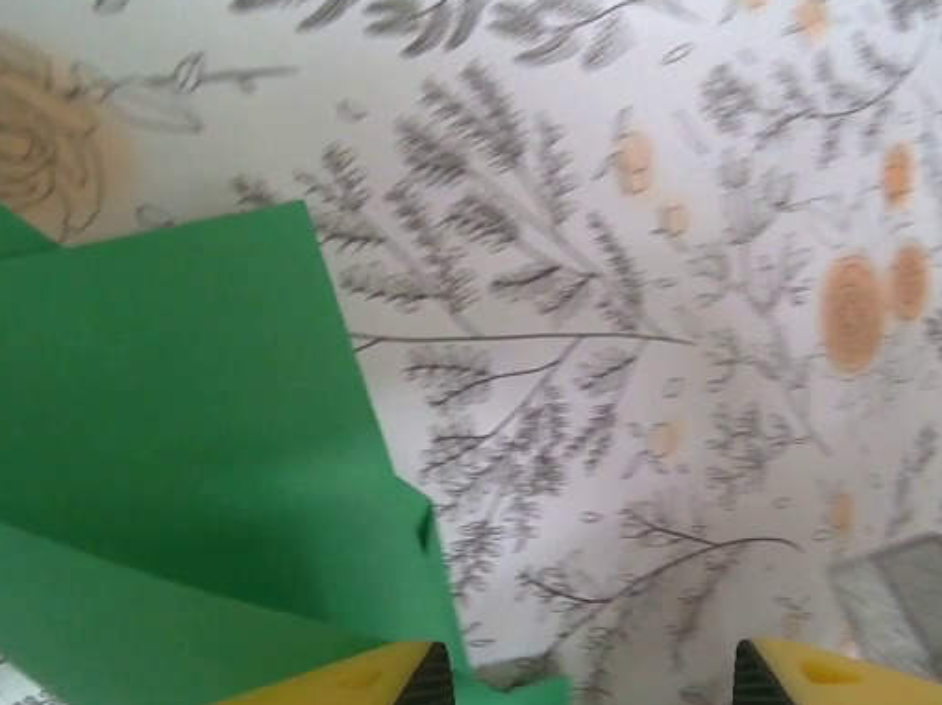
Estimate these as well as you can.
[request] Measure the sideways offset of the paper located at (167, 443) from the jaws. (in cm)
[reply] The arm's lateral step to align the jaws with the paper located at (167, 443) is 6.4 centimeters left.
